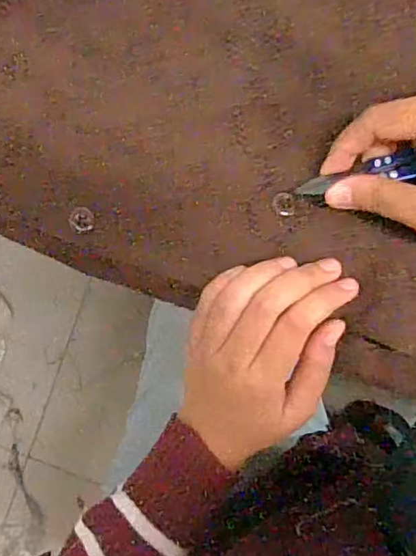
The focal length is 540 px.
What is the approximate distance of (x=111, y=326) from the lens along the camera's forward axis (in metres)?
1.025

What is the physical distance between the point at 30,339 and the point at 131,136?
0.787 m

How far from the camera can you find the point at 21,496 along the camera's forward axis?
966 mm

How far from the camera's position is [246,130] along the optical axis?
0.305 m

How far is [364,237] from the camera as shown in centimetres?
29.8

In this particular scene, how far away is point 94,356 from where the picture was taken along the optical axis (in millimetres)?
1020

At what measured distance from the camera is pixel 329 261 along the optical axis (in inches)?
11.64

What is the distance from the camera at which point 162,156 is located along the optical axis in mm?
297

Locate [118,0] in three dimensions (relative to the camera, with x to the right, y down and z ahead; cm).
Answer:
(-5.1, -15.5, 29.7)

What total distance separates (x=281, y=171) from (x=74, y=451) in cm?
83.6

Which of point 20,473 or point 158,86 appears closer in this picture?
point 158,86

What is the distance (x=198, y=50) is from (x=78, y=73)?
0.223 feet

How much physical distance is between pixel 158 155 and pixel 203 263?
0.064 meters

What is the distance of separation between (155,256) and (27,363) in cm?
77.9

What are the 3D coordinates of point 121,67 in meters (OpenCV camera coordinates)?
(-0.050, -0.118, 0.301)

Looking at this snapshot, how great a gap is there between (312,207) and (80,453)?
83.5 centimetres

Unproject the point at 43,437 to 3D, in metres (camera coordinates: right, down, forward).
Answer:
(-0.307, 0.296, 0.982)

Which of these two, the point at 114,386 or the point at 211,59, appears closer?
the point at 211,59

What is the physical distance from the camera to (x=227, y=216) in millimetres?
300

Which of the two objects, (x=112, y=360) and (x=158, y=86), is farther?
(x=112, y=360)

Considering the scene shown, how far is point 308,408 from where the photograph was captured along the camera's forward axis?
306 mm
